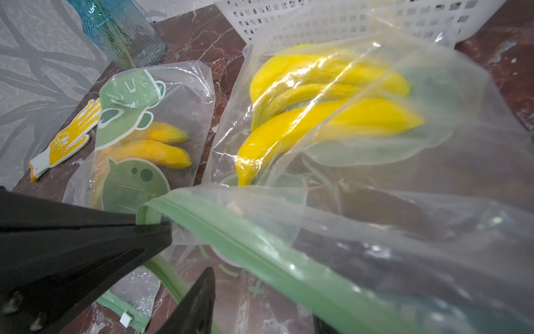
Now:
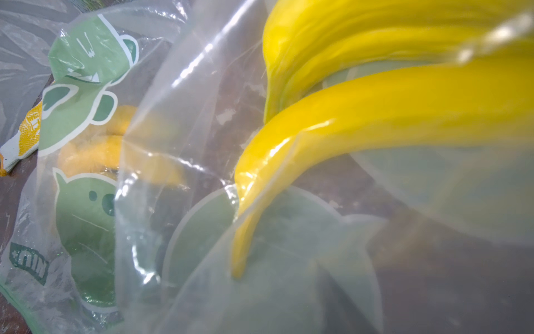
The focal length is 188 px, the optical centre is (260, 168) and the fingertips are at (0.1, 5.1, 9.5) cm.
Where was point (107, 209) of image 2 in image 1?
[143, 177]
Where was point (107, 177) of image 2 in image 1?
[145, 159]
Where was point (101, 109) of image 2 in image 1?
[143, 121]
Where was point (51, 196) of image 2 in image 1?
[102, 175]
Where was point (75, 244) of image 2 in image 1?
[115, 206]
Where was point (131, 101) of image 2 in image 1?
[159, 118]
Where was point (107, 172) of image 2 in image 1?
[144, 157]
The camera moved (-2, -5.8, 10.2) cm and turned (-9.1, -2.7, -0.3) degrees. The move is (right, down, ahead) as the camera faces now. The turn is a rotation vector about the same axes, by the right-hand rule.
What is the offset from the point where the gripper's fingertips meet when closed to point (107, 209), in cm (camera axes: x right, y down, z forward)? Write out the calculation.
Match in image 1: (143, 177)
Lens distortion: small
Without the rotation = (143, 177) rotated by (9.1, 2.7, 0.3) degrees = (154, 147)
Parallax in y = 147 - 209 = -62 px
Pixels from centre = 147 - 168 = -21 px
Depth = (focal length × move down - pixels from centre × move ahead) / parallax = (188 × (-5.8) - (-21) × 10.2) / (-62) = (-1090.4 - (-214.2)) / (-62) = -876.2 / (-62) = 14.1 cm
Right of the camera ≈ -11.5 cm
Down from the camera ≈ 2.8 cm
From the fingertips = (right, down, depth) - fingertips = (-11.5, 2.8, 14.1) - (0.1, 5.1, 9.5) = (-11.6, -2.3, 4.6) cm
Would the fingertips close on that exact spot? no
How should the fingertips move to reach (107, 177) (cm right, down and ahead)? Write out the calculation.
Match in image 1: (145, 159)
Lens distortion: small
Without the rotation = (145, 159) rotated by (9.1, 2.7, 0.3) degrees = (155, 129)
Parallax in x = 155 - 107 = 48 px
Pixels from centre = 155 - 260 = -105 px
Depth = (focal length × move right - pixels from centre × move ahead) / parallax = (188 × (-2) - (-105) × 10.2) / 48 = (-376 - (-1071)) / 48 = 695 / 48 = 14.5 cm
Right of the camera = (x - centre x) × depth / focal length = (107 - 260) × 14.5 / 188 = -11.8 cm
Down from the camera = (y - centre y) × depth / focal length = (177 - 168) × 14.5 / 188 = 0.7 cm
From the fingertips = (right, down, depth) - fingertips = (-11.8, 0.7, 14.5) - (0.1, 5.1, 9.5) = (-11.9, -4.4, 5.0) cm
Would the fingertips close on that exact spot? no
